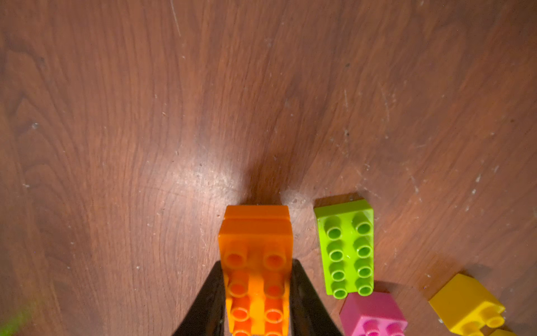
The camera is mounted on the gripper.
If someone viewed this photo upside down, would the long green brick @ (345, 219) look higher than the pink brick @ (370, 315) to them?
[A] no
[B] yes
[A] no
Which image half, right or left, should the arm drop a lid in so it is on the other side from the pink brick @ (370, 315)?
[A] left
[B] right
[A] left
Would turning the camera left swing it toward or away from the pink brick @ (370, 315)?
[A] toward
[B] away from
[B] away from
To approach the long green brick @ (345, 219) from its side facing away from the gripper, should you come in from the right or left, in the camera's view?
[A] left
[B] right
[B] right
